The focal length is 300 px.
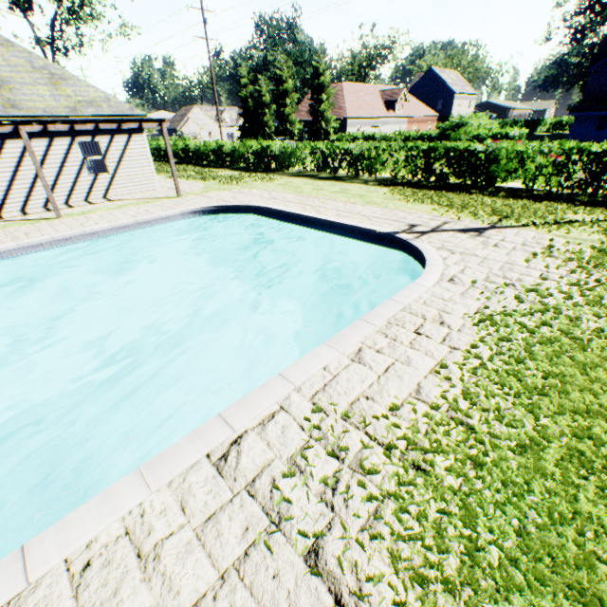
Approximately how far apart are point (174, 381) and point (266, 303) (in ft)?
15.1

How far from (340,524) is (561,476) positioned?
6.31 feet

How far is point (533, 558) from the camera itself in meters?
2.05

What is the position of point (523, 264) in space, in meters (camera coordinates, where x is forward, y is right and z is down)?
(6.34, 4.59, -0.82)

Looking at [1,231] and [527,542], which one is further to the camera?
[1,231]

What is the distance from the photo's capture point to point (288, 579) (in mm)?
2061

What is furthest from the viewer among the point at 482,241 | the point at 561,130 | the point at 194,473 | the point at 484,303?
the point at 561,130

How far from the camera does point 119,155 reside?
48.7 feet

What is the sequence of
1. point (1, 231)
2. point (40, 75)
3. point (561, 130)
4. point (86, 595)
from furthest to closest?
1. point (561, 130)
2. point (40, 75)
3. point (1, 231)
4. point (86, 595)

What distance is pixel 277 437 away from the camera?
3.01 metres

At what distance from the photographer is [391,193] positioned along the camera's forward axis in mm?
13180

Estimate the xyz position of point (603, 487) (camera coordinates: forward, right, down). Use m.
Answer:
(2.45, 2.42, 1.49)

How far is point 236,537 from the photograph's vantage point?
2.28 metres

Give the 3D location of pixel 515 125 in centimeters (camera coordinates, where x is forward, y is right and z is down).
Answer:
(4300, 3003, -2520)

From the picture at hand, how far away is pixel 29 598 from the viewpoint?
2.02 m

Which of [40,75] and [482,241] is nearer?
[482,241]

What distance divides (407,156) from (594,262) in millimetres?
10704

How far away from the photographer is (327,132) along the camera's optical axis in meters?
37.6

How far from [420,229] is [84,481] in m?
9.44

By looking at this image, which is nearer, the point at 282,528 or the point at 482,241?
the point at 282,528

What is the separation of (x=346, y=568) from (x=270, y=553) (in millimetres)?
543

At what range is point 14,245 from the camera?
28.9 ft

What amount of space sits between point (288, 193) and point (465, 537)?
1380cm
